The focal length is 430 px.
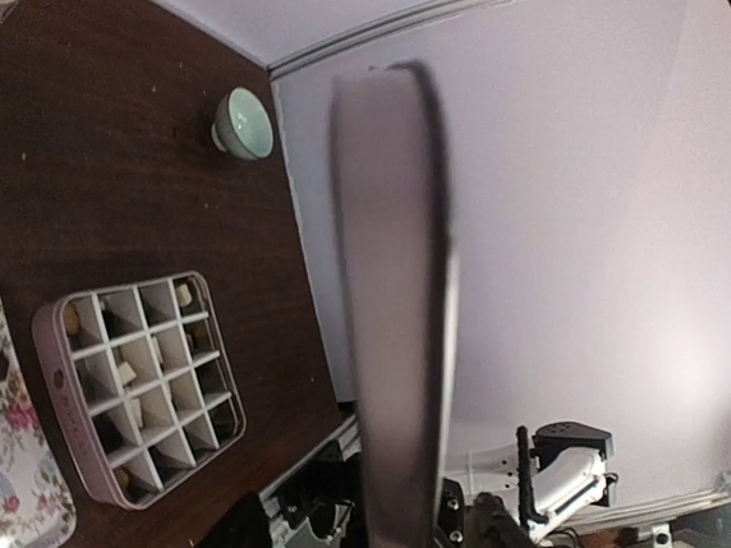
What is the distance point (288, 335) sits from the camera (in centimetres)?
66.6

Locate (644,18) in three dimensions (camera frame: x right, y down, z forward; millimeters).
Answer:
(530, -492, 605)

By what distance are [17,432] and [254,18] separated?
707mm

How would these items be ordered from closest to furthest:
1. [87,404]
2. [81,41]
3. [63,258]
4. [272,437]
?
[87,404]
[63,258]
[81,41]
[272,437]

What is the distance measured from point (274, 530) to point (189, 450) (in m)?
0.208

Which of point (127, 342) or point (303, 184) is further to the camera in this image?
point (303, 184)

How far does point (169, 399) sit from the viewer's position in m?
0.355

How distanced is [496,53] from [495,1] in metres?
0.114

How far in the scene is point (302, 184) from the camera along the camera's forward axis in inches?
33.35

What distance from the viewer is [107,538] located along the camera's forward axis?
286mm

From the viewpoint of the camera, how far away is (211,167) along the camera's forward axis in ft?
1.869

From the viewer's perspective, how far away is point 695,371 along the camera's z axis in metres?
0.612

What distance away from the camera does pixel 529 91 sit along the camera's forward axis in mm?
695

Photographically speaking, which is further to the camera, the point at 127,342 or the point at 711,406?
the point at 711,406

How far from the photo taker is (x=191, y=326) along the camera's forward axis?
0.421 metres

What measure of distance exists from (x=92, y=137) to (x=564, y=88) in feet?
2.404

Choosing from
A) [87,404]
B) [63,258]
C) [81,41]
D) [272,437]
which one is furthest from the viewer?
[272,437]

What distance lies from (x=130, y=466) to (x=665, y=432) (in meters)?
0.839

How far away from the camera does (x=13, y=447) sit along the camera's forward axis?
232mm

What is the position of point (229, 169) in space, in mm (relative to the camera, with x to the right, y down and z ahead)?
(-203, -157, 610)

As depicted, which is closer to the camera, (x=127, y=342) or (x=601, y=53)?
(x=127, y=342)

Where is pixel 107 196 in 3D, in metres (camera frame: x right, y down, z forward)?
(-0.268, -0.083, 0.390)

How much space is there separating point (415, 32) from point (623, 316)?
65.5 centimetres
